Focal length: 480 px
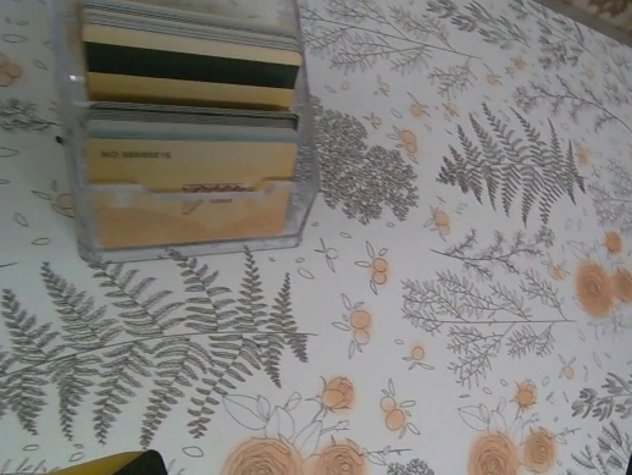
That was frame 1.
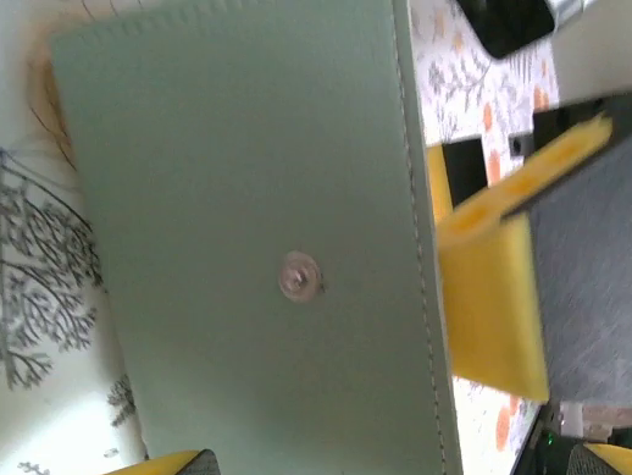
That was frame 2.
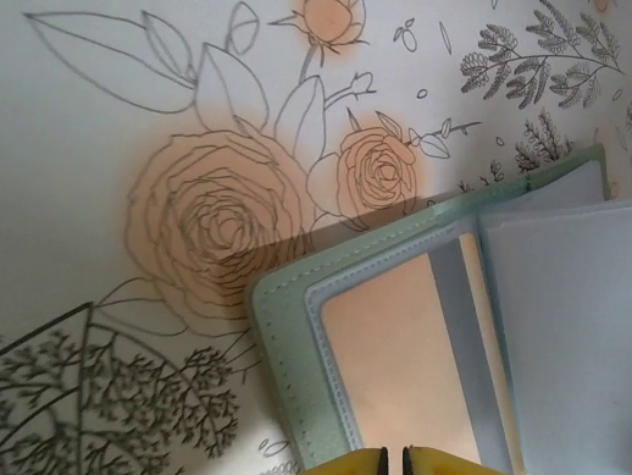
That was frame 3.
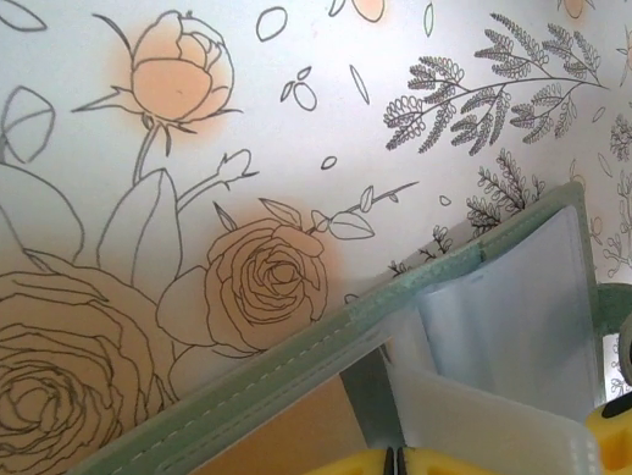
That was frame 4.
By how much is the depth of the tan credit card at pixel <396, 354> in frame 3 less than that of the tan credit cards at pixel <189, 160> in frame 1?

8.1 centimeters.

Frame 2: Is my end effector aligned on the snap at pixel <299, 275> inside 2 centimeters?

No.

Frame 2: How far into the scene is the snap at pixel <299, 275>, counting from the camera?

9.1 centimeters.

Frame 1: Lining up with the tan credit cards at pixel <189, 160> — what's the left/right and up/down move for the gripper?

8.6 centimeters left, 3.5 centimeters up.

